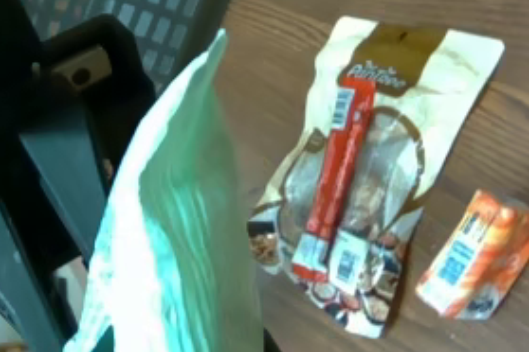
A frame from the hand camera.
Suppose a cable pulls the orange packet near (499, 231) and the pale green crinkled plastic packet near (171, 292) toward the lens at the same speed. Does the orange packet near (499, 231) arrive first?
no
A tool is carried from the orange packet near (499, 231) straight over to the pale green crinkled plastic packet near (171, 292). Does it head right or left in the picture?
left
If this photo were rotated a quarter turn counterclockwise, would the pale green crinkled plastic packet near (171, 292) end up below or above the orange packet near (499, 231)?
below
